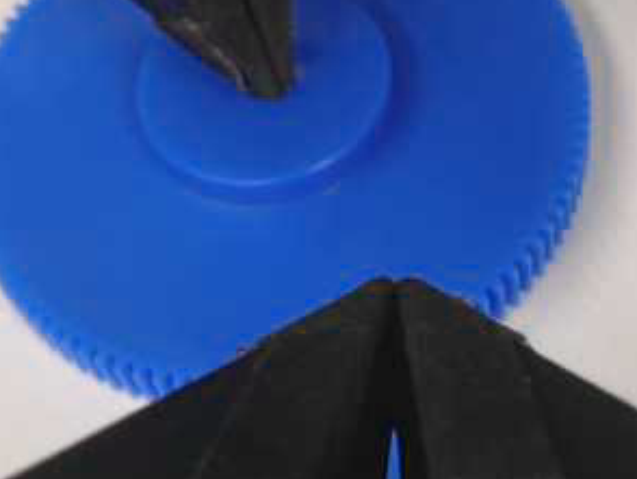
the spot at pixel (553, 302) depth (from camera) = 32.5 cm.
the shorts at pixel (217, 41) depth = Not in view.
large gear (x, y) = (432, 178)
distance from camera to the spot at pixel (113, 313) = 30.9 cm.
